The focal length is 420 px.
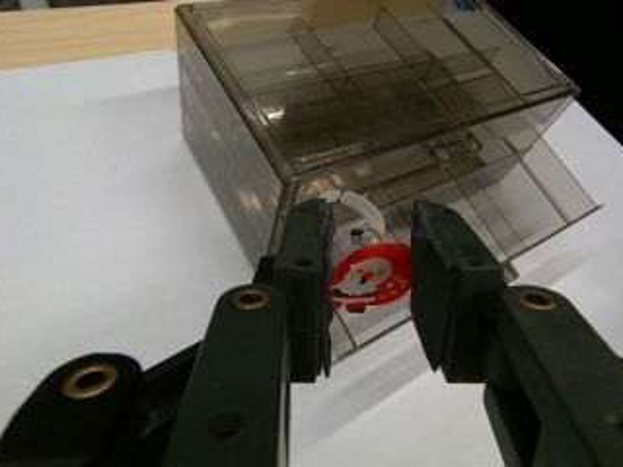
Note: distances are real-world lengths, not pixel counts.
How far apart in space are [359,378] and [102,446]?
0.699 feet

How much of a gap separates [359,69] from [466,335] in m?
0.208

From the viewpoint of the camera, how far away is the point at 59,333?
9.22 inches

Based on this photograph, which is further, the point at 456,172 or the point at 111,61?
the point at 111,61

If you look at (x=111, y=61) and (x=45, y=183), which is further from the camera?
(x=111, y=61)

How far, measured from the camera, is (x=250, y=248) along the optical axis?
0.874ft

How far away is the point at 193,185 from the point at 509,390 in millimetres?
264

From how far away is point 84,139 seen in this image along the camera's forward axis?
11.93 inches

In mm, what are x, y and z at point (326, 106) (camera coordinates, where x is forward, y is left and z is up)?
(219, -8, 66)

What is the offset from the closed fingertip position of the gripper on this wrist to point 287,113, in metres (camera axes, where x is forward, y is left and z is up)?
(0.095, 0.029, 0.066)

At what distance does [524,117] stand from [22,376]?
0.324 metres

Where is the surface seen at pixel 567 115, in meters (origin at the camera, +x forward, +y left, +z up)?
(0.444, -0.282, 0.130)

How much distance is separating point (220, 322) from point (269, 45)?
20.4 cm

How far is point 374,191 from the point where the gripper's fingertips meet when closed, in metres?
0.133

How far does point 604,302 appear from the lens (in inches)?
12.49

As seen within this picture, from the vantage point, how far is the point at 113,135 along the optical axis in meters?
0.310

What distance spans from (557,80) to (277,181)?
223 millimetres

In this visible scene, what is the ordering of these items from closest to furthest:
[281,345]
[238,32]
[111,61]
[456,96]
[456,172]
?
1. [281,345]
2. [238,32]
3. [456,96]
4. [456,172]
5. [111,61]

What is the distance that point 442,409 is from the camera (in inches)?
9.77

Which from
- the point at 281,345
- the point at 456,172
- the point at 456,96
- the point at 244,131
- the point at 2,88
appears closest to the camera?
the point at 281,345

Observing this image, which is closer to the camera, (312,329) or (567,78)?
(312,329)

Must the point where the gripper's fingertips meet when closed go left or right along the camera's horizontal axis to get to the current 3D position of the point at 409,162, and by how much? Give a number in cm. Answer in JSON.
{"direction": "right", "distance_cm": 3.8}

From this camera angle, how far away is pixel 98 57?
1.217 feet

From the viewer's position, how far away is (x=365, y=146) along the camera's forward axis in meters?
0.205

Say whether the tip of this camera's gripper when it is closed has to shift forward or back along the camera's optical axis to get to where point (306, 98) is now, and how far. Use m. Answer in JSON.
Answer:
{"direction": "forward", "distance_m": 0.106}

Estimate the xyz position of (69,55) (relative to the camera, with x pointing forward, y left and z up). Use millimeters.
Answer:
(366, 202, 149)

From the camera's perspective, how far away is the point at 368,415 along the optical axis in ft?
0.783
